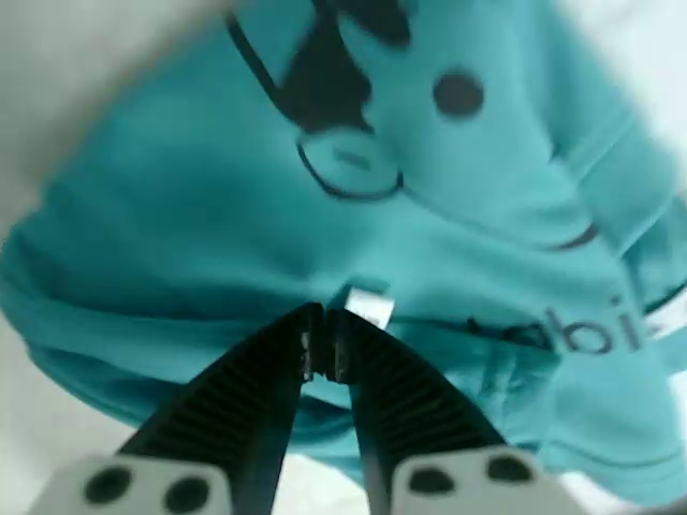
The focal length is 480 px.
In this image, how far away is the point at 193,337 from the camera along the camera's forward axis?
144mm

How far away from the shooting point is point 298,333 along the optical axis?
0.397ft

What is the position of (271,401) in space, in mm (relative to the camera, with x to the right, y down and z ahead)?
(-17, 29, 98)

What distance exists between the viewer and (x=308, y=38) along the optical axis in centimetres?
11.8

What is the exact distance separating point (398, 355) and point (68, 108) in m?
0.112

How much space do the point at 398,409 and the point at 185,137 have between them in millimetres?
90

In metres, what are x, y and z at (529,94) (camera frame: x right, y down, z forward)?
(0.043, -0.040, 0.120)

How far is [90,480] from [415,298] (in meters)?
0.100

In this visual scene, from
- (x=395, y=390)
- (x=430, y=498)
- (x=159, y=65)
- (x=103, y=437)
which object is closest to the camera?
(x=430, y=498)

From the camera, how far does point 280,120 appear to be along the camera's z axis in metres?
0.129

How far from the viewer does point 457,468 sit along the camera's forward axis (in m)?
0.076

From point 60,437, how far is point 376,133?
18.5cm

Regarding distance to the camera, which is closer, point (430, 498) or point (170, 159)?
point (430, 498)

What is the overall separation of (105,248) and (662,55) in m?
0.156

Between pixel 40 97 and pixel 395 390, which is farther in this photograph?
pixel 40 97

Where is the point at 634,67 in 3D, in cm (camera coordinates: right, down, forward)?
(7.0, -4.7, 12.0)

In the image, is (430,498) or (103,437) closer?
(430,498)

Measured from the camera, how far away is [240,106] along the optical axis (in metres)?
0.127

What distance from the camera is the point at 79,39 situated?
0.125 m

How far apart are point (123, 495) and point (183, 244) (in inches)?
3.26

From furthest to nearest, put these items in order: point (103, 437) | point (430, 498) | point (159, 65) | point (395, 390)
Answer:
point (103, 437) → point (159, 65) → point (395, 390) → point (430, 498)

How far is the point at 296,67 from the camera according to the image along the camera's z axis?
12.2cm

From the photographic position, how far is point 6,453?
0.213m
